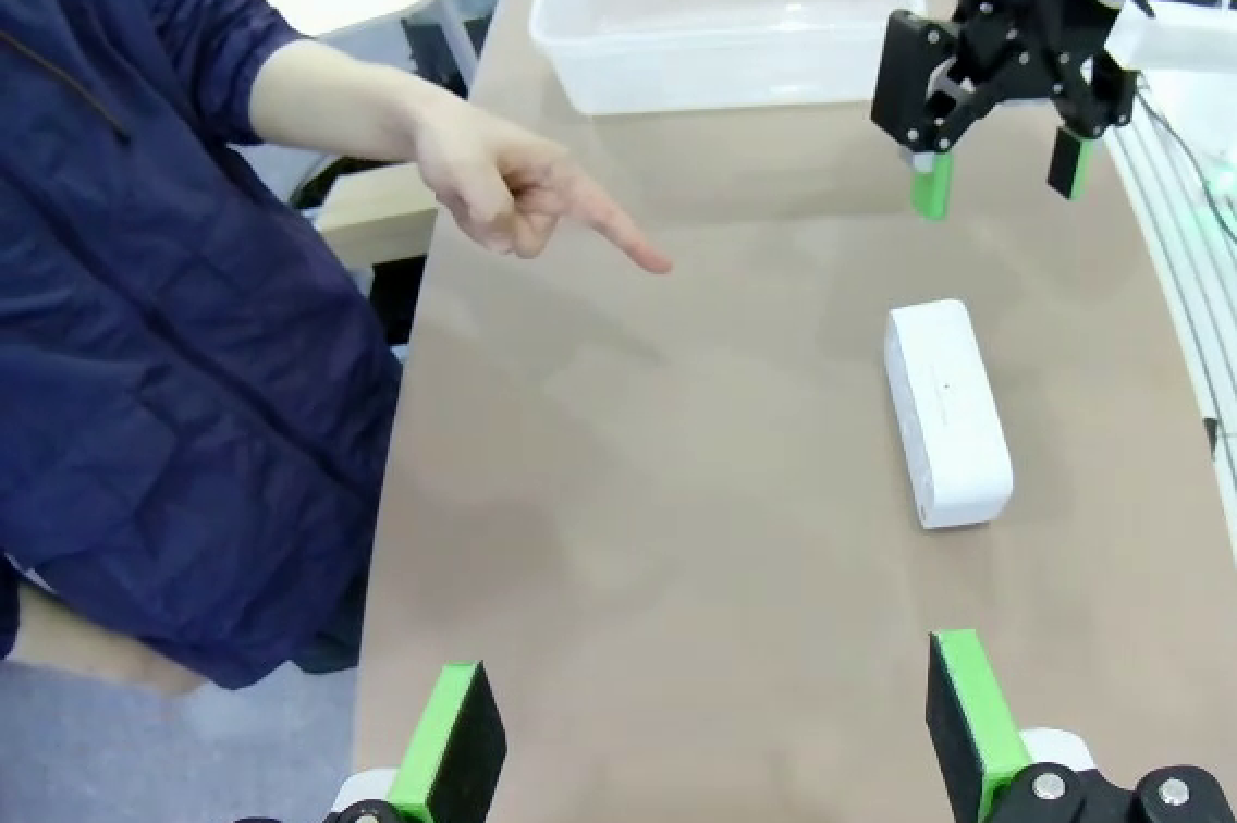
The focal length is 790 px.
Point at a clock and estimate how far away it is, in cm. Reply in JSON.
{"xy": [948, 412], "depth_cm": 44.5}
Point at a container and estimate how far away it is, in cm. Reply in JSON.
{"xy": [719, 64], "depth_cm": 59.9}
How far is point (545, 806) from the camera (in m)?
0.438
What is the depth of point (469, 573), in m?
0.505
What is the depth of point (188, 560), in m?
0.454
